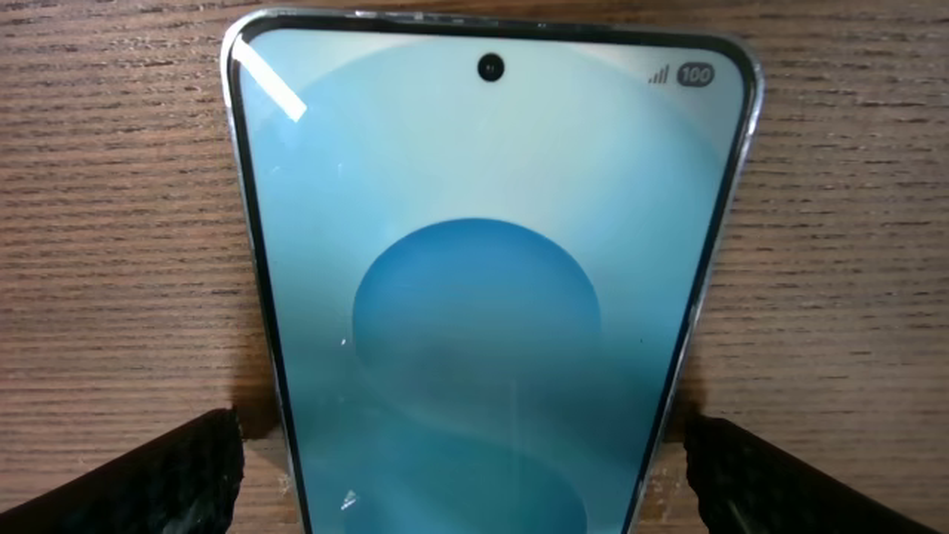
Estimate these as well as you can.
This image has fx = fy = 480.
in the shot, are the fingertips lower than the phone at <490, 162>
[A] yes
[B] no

A

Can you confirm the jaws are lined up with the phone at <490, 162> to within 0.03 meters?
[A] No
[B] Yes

A

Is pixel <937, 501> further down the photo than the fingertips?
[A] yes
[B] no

A

